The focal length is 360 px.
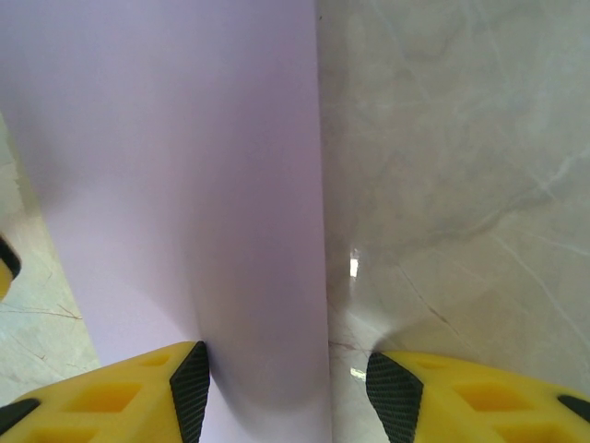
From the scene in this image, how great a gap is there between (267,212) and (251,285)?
0.81 inches

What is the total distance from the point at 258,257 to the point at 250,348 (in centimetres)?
3.0

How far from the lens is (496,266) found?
0.068m

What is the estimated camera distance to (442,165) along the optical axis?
0.208 feet

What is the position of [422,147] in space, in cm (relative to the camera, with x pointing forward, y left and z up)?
(6.3, -2.3, 1.3)

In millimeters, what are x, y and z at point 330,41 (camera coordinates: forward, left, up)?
(61, -7, 31)

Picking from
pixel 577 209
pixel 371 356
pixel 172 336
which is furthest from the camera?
pixel 172 336

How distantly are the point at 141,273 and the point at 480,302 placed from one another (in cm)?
8.5

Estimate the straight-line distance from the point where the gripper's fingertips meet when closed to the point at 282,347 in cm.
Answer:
0.5

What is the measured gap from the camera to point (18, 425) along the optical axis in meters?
0.058

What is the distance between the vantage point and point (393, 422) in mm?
86

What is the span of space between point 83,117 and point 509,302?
101 mm

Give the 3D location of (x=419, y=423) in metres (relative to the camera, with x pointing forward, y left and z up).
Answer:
(0.070, -0.025, -0.039)

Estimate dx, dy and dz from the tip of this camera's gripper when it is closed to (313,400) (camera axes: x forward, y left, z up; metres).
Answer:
(0.006, -0.005, -0.013)

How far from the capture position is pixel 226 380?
0.353ft

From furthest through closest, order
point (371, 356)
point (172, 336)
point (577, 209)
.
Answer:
1. point (172, 336)
2. point (371, 356)
3. point (577, 209)

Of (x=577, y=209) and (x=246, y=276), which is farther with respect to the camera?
(x=246, y=276)

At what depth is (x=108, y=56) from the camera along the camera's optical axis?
7.5cm

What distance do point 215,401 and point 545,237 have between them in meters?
0.102

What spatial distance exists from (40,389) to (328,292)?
6.0cm

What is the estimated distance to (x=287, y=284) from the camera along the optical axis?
0.084 metres

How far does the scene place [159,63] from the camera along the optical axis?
7.1 cm

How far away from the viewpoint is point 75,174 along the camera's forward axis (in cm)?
9.4

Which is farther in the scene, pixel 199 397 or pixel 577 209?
pixel 199 397

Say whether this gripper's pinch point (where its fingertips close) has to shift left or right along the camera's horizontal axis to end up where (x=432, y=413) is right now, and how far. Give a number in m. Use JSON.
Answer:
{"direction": "right", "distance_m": 0.024}

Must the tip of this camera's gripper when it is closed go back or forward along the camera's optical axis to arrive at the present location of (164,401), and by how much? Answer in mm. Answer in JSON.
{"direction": "back", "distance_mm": 27}

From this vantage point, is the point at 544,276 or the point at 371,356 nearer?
the point at 544,276
